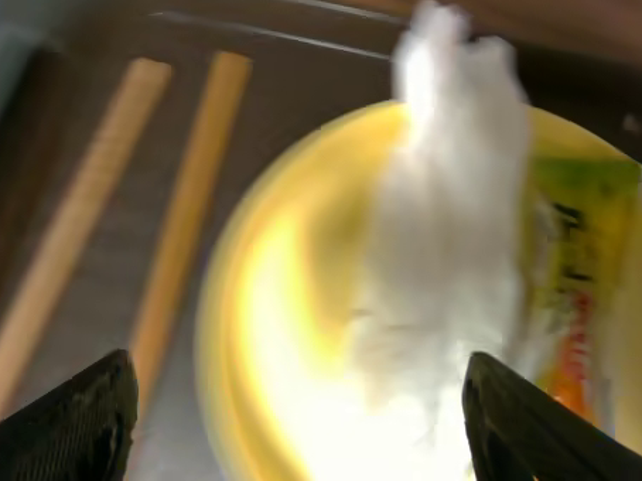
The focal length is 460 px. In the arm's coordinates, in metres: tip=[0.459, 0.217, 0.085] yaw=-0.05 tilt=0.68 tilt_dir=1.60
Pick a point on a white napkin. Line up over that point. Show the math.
White napkin: pixel (440, 256)
Going straight down, the gripper lands at: (308, 369)
Error right in the picture ≈ 0.050 m
Error up in the picture ≈ 0.042 m
Picture right, in the arm's axes = (cos(yaw), sin(yaw)) = (cos(-0.05), sin(-0.05)) = (0.999, -0.050)
Picture up, in the arm's axes = (-sin(yaw), cos(yaw)) = (0.050, 0.999)
Move = error right × picture right + error up × picture up = 0.050 × (0.999, -0.050) + 0.042 × (0.050, 0.999) = (0.052, 0.039) m
Goal = tip + move = (0.459, 0.217) + (0.052, 0.039) = (0.511, 0.256) m
Distance to move = √(0.052² + 0.039²) = 0.065 m
Lined up already (within 0.02 m)? 0.065 ≥ 0.02, so no
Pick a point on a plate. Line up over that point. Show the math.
Plate: pixel (272, 341)
Going straight down, the gripper lands at: (308, 369)
Error right in the picture ≈ -0.015 m
Error up in the picture ≈ 0.010 m
Picture right, in the arm's axes = (cos(yaw), sin(yaw)) = (cos(-0.05), sin(-0.05)) = (0.999, -0.050)
Picture up, in the arm's axes = (-sin(yaw), cos(yaw)) = (0.050, 0.999)
Move = error right × picture right + error up × picture up = -0.015 × (0.999, -0.050) + 0.010 × (0.050, 0.999) = (-0.014, 0.011) m
Goal = tip + move = (0.459, 0.217) + (-0.014, 0.011) = (0.445, 0.228) m
Distance to move = √((-0.014)² + 0.011²) = 0.018 m
Lined up already (within 0.02 m)? 0.018 < 0.02, so yes
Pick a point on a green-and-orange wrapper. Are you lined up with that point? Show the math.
Green-and-orange wrapper: pixel (581, 283)
Going straight down, the gripper lands at: (308, 369)
Error right in the picture ≈ 0.104 m
Error up in the picture ≈ 0.032 m
Picture right, in the arm's axes = (cos(yaw), sin(yaw)) = (cos(-0.05), sin(-0.05)) = (0.999, -0.050)
Picture up, in the arm's axes = (-sin(yaw), cos(yaw)) = (0.050, 0.999)
Move = error right × picture right + error up × picture up = 0.104 × (0.999, -0.050) + 0.032 × (0.050, 0.999) = (0.105, 0.027) m
Goal = tip + move = (0.459, 0.217) + (0.105, 0.027) = (0.564, 0.244) m
Distance to move = √(0.105² + 0.027²) = 0.108 m
Lined up (within 0.02 m)? 0.108 ≥ 0.02, so no
